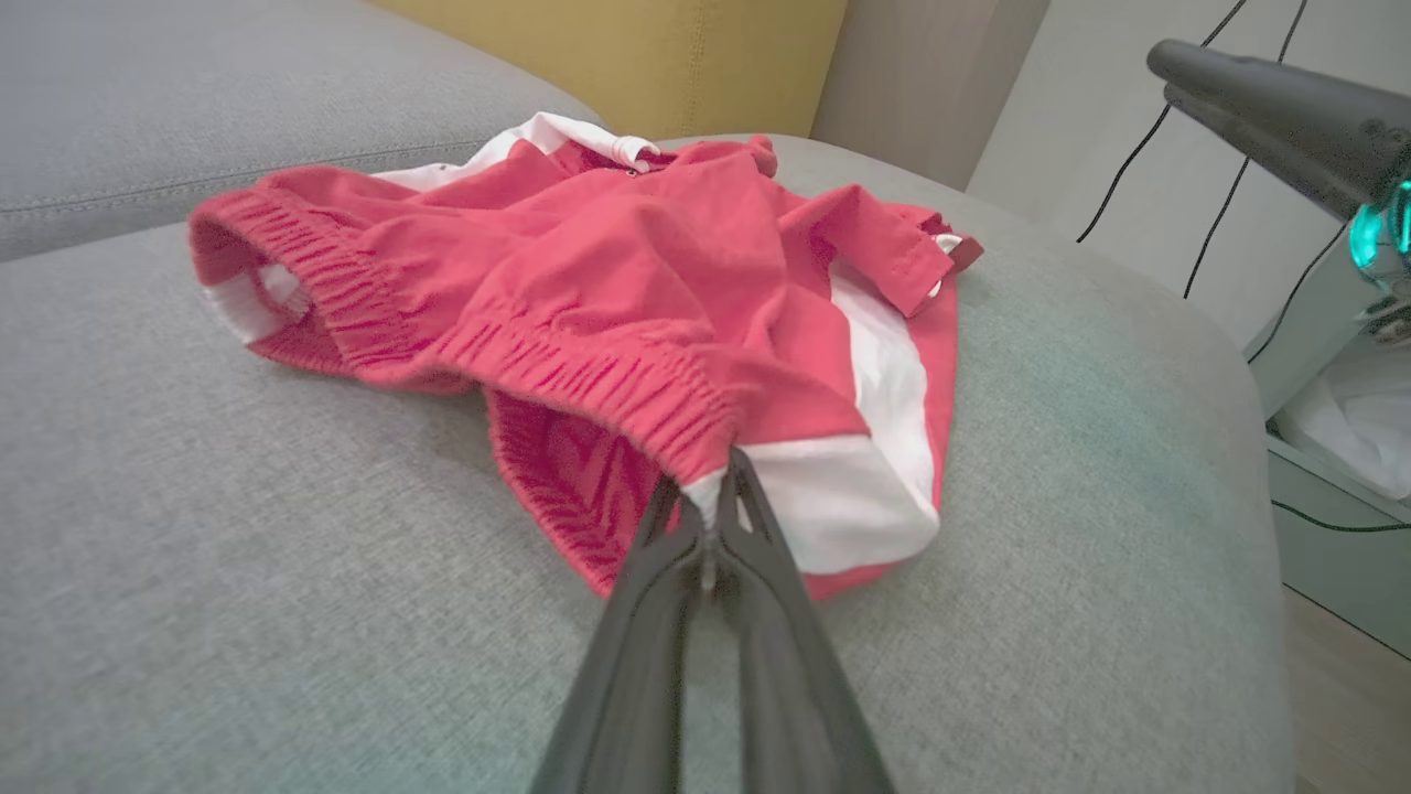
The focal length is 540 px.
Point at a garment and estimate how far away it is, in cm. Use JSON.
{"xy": [618, 286], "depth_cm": 13.5}
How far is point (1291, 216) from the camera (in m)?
0.708
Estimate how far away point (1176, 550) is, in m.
0.197
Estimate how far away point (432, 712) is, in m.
0.102
